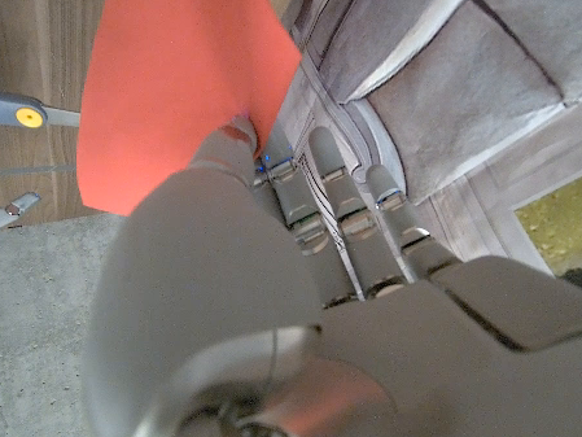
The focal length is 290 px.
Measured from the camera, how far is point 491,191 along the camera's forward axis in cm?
33.8

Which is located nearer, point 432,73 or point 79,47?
point 432,73

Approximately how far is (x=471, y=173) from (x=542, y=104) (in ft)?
0.288

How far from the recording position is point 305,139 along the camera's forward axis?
0.559 meters

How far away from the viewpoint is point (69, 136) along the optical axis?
0.534 metres

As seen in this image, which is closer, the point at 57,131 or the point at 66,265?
the point at 57,131

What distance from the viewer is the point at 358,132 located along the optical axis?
46.1 centimetres

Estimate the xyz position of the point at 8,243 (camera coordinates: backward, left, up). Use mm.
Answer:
(-668, 665, -54)

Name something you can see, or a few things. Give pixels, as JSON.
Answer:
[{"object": "paper", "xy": [184, 92]}]

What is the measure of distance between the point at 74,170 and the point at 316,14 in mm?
564

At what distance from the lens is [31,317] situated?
2.088ft

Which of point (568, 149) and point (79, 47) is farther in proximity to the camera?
point (79, 47)

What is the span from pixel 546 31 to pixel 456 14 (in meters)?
0.087

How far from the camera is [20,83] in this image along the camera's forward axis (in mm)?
418

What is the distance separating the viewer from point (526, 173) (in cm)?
31.1

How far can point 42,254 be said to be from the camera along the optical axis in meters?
0.695

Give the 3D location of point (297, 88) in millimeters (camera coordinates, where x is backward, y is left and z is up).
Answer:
(-539, -12, 219)

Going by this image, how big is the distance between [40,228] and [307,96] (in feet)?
2.373
